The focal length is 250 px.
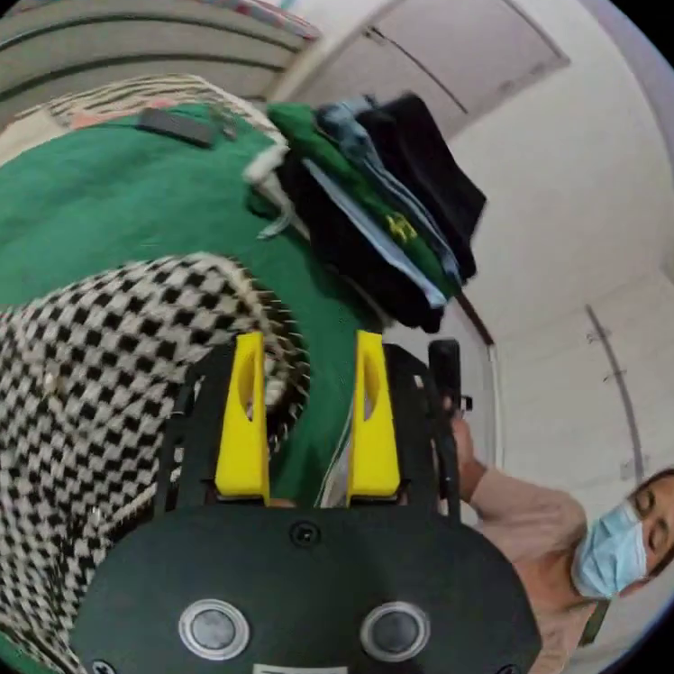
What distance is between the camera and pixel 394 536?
0.151 feet

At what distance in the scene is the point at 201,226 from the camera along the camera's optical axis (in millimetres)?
345

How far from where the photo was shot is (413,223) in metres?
0.376

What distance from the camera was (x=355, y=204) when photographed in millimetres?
376

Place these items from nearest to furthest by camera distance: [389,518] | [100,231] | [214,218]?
[389,518] → [100,231] → [214,218]

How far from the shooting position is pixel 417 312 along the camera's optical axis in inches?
18.83

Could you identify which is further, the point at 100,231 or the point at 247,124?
the point at 247,124

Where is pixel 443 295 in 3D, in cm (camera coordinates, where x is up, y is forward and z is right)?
(7.4, 42.8, 19.0)

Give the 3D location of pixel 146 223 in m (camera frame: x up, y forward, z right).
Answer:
(0.166, 0.280, -0.272)

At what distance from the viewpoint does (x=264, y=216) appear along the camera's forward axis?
448 millimetres

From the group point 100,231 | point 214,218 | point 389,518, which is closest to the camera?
point 389,518

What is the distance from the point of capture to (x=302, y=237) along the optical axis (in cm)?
49.9

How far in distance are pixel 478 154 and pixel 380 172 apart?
77.07 inches

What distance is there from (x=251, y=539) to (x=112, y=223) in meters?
0.407

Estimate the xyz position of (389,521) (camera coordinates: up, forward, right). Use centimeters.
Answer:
(-4.2, 4.9, 1.3)

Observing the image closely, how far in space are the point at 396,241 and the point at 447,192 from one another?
0.570 feet

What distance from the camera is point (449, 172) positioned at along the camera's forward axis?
423 mm

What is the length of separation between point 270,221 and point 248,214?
49 mm

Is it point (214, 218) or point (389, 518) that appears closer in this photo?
point (389, 518)

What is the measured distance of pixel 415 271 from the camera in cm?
41.5

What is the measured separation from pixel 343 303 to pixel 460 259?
23.9 cm

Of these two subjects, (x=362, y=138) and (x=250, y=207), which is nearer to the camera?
(x=362, y=138)

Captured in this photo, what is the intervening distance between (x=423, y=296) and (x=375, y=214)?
17.0 centimetres
